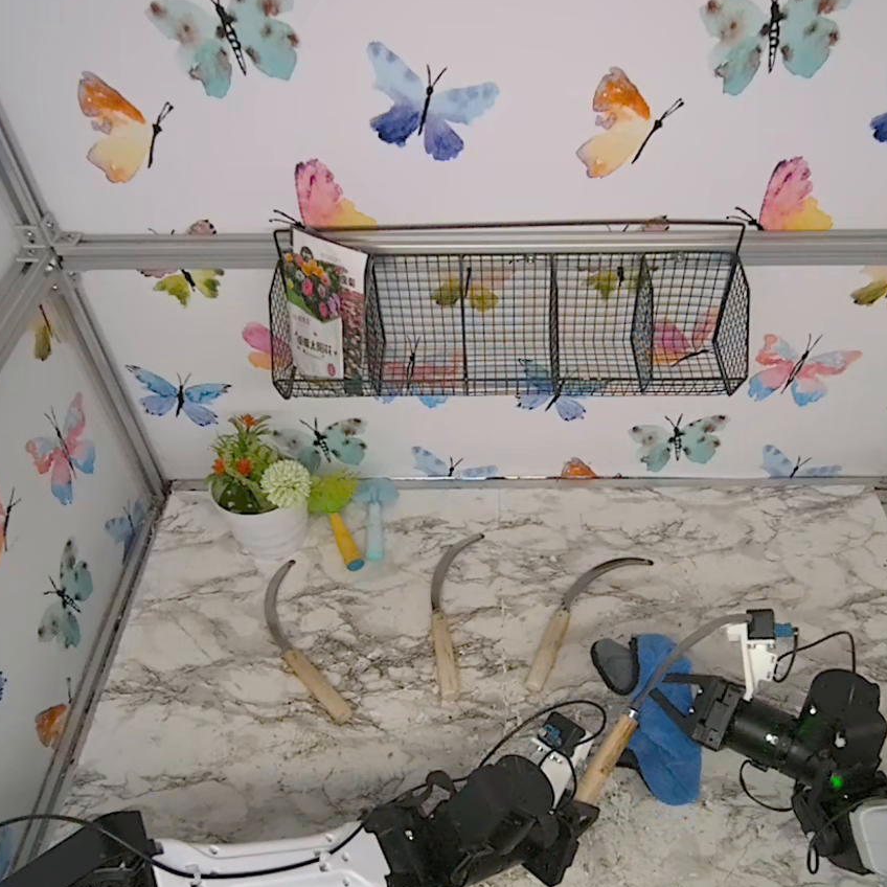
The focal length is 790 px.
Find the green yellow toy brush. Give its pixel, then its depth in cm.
(332, 496), 120.1 cm
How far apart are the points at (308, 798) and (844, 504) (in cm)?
88.4
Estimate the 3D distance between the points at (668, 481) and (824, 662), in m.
0.379
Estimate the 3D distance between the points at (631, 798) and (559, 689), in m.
0.163
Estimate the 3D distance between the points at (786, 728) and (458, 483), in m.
0.674
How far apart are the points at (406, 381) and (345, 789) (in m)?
0.565
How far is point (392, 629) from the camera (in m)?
1.067
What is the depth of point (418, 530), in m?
1.175
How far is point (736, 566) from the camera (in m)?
1.137
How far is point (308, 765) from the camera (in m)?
0.942
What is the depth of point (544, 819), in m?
0.619
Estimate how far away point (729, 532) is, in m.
1.171
